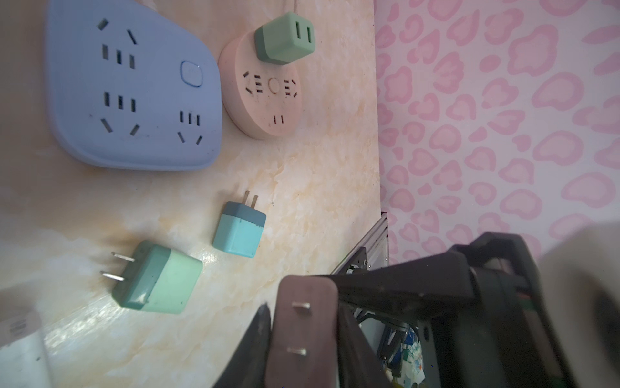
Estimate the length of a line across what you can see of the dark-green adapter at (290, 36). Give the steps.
Physical span ≈ 6.0 cm
Edges: (256, 53), (313, 26)
Span in pixels = √((313 - 256)² + (53 - 26)²) = 63 px
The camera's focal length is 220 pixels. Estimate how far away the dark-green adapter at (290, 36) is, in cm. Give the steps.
Depth = focal length × physical span / span in pixels = 220 × 6.0 / 63 = 21.0 cm
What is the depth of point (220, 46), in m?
0.22
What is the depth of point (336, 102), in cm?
40.9
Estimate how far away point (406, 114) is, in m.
0.62
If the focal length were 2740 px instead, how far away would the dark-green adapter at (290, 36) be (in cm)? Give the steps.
Depth = focal length × physical span / span in pixels = 2740 × 6.0 / 63 = 261.0 cm
